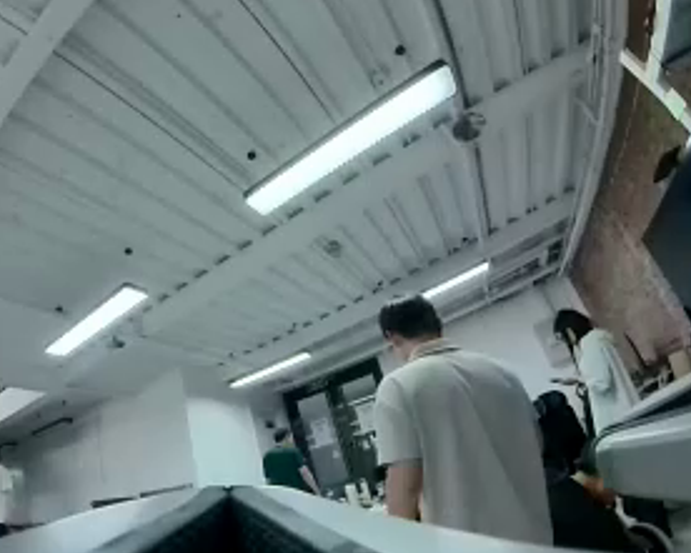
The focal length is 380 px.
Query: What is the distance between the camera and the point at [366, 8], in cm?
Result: 163.5
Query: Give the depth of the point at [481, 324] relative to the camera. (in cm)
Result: 563.4
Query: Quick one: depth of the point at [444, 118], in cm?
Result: 248.1
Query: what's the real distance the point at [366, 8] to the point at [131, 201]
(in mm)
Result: 1649
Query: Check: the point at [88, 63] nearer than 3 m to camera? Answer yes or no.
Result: yes
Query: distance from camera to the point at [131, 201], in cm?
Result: 200.6
